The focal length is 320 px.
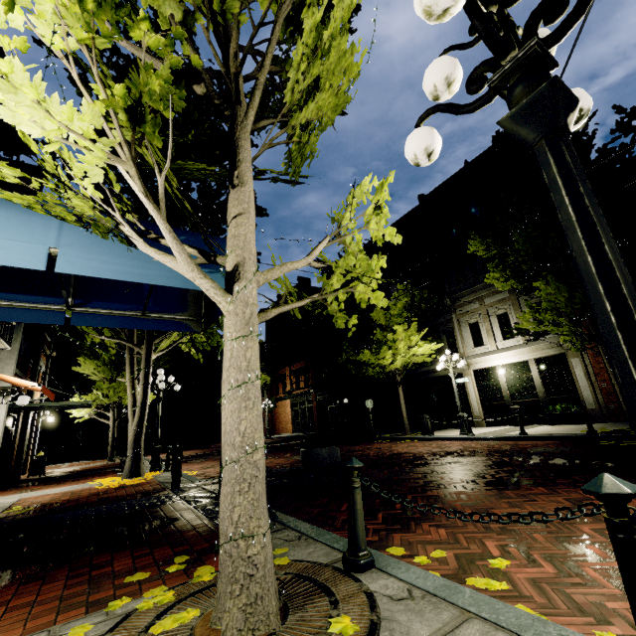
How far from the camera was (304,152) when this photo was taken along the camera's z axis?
187 inches

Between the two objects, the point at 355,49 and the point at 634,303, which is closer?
the point at 634,303

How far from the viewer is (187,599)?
2488mm

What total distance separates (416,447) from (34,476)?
1718 centimetres

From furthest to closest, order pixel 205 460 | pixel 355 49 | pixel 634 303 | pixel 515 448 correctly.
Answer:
pixel 205 460, pixel 515 448, pixel 355 49, pixel 634 303

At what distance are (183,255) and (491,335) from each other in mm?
17397

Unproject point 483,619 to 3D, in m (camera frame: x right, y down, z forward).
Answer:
(1.01, 1.84, 1.94)

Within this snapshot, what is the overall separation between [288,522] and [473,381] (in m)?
15.8

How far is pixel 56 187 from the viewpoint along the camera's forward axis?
315 centimetres

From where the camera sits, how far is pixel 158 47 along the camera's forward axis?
1.95 m

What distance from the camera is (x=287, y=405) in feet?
112

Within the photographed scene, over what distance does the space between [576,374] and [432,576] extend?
49.0 feet

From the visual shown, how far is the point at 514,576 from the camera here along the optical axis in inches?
104

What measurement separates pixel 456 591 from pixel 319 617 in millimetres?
975

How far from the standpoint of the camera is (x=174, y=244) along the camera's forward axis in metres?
2.46

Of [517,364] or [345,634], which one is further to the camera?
[517,364]

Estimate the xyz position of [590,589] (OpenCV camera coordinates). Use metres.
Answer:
(2.03, 2.02, 2.36)

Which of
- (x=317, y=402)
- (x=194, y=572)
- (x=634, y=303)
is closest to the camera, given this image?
(x=634, y=303)

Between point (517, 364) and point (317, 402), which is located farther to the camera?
point (317, 402)

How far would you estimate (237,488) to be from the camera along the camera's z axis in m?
2.28

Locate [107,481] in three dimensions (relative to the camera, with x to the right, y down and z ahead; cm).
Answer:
(-659, 512, 997)

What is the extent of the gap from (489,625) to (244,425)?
194 cm

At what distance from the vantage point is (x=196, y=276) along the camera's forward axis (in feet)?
8.59
